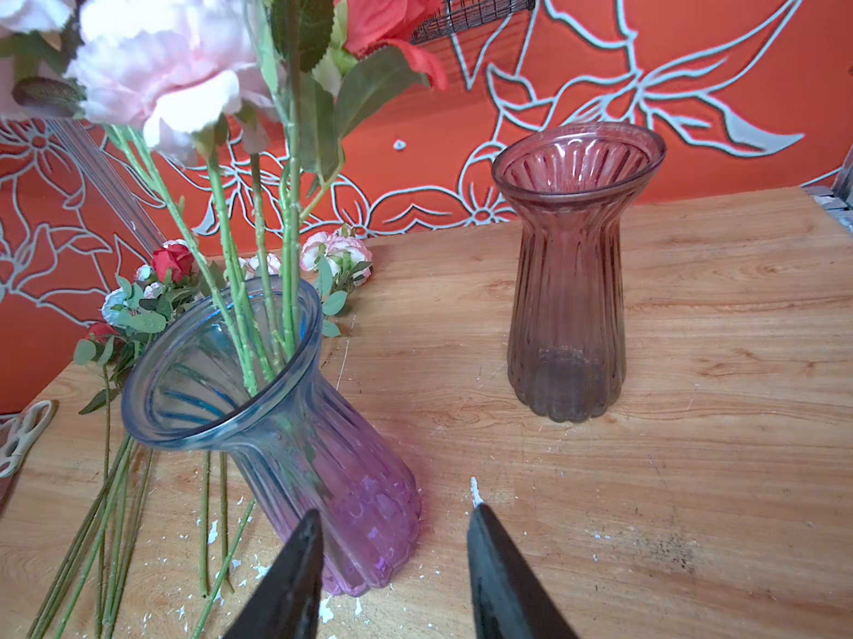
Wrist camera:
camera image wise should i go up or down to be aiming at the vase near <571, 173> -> up
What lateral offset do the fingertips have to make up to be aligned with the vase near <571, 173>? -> right by 12.4 cm
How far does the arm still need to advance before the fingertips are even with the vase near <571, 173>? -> around 22.2 cm
